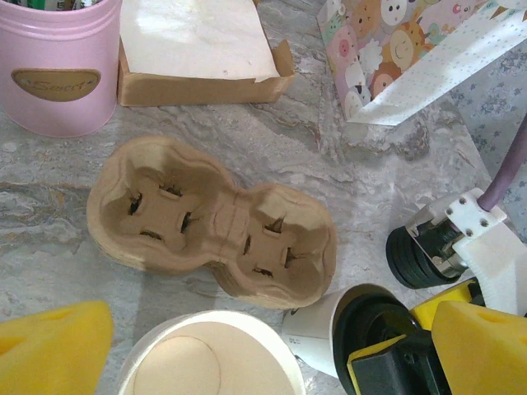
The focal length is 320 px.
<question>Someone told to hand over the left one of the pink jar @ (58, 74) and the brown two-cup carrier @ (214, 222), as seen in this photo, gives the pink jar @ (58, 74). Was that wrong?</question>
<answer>no</answer>
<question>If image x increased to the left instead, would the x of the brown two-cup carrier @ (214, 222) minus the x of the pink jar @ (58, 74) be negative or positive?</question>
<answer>negative</answer>
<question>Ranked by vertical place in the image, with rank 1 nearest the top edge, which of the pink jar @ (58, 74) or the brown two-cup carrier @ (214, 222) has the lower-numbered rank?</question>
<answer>the pink jar</answer>
